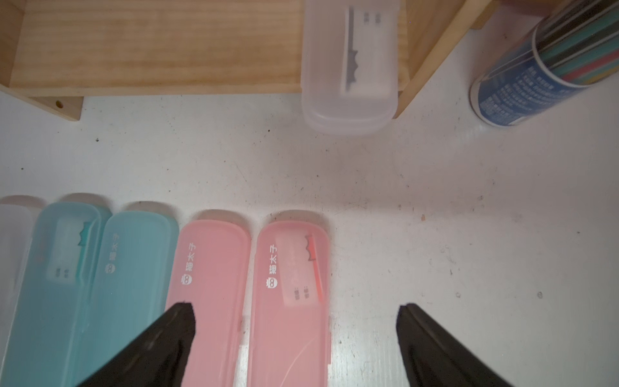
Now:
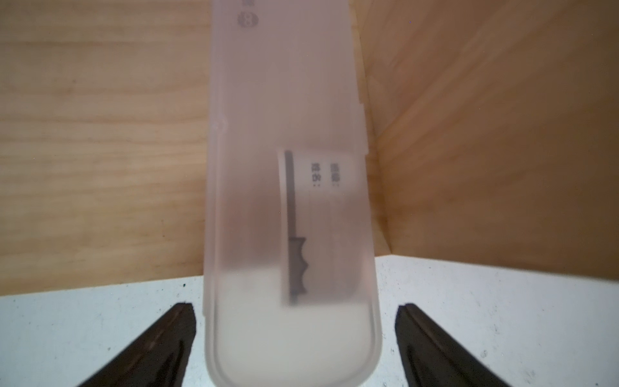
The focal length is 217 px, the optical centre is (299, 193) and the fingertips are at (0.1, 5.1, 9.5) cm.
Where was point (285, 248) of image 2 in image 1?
[346, 55]
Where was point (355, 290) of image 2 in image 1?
[384, 82]
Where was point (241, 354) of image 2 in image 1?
[320, 106]
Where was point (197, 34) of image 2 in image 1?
out of view
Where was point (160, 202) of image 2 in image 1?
[273, 44]
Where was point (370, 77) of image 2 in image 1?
out of view
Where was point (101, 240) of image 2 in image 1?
[243, 61]
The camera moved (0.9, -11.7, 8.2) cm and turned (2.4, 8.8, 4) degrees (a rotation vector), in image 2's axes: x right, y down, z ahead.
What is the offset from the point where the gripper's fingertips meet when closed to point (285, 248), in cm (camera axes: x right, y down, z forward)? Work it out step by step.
In image 1: (346, 55)
Lens distortion: small, but non-square pixels can throw off triangulation
Depth by eye ≈ 9.5 cm
Right of the camera = (x - centre x) · depth / focal length = (285 - 299) · 9.5 / 217 = -0.6 cm
Down from the camera = (y - centre y) · depth / focal length = (248 - 193) · 9.5 / 217 = 2.4 cm
Offset = (right, down, depth) - fingertips = (-0.6, 2.4, 9.5) - (0.1, 5.1, 9.5) = (-0.7, -2.7, 0.0) cm
Between the fingers? no
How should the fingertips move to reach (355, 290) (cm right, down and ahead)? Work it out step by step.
In image 1: (384, 82)
Lens distortion: small, but non-square pixels can throw off triangulation
Depth by eye ≈ 9.5 cm
Right of the camera ≈ 2.5 cm
Down from the camera ≈ 4.0 cm
Offset = (right, down, depth) - fingertips = (2.5, 4.0, 9.5) - (0.1, 5.1, 9.5) = (2.4, -1.1, 0.0) cm
Between the fingers? maybe
